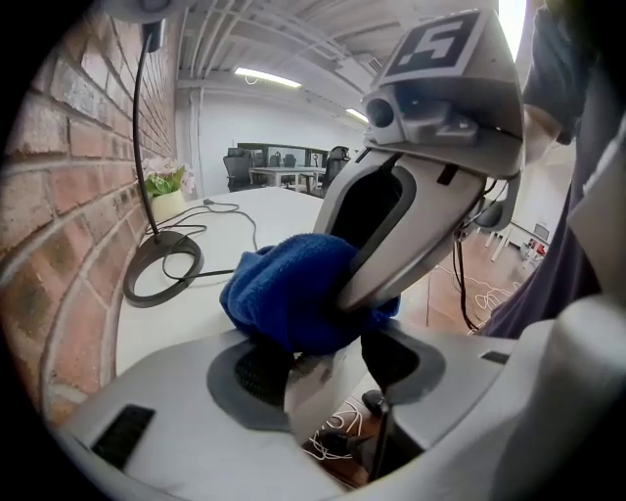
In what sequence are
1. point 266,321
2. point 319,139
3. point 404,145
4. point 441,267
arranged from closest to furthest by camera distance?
1. point 266,321
2. point 404,145
3. point 441,267
4. point 319,139

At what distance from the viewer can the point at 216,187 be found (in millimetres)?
2811

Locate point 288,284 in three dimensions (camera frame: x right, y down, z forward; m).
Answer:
(-0.018, 0.020, 0.071)

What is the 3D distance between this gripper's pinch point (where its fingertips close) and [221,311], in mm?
126

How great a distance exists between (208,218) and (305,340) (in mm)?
431

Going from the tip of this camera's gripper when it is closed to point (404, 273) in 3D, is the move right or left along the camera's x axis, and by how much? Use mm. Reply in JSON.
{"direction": "right", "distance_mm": 32}

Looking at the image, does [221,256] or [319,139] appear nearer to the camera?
[221,256]

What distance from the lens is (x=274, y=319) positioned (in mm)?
68

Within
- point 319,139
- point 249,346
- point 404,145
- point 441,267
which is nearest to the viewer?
point 249,346

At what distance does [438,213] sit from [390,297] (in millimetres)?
55

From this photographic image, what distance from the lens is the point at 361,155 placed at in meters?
0.117

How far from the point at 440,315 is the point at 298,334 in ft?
4.707

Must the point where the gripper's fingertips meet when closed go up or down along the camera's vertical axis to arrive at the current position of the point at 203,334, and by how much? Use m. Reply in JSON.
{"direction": "down", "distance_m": 0.035}

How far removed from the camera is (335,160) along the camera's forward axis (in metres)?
1.760

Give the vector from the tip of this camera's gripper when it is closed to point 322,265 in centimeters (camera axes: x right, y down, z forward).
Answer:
(-0.9, -4.2, -3.0)

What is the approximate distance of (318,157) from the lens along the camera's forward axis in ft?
14.490

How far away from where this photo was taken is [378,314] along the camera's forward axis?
0.090 m

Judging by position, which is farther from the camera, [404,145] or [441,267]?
[441,267]

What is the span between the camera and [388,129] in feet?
0.292

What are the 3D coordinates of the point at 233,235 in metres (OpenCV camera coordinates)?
(-0.191, -0.020, 0.280)

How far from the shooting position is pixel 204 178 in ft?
8.351

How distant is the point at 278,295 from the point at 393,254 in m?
0.062

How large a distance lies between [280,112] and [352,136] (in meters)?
3.085

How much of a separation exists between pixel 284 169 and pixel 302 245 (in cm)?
269.9

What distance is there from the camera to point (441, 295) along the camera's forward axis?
1.175 m

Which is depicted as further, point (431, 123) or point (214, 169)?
point (214, 169)

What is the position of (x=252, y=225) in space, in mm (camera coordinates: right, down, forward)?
(-170, -46, 327)
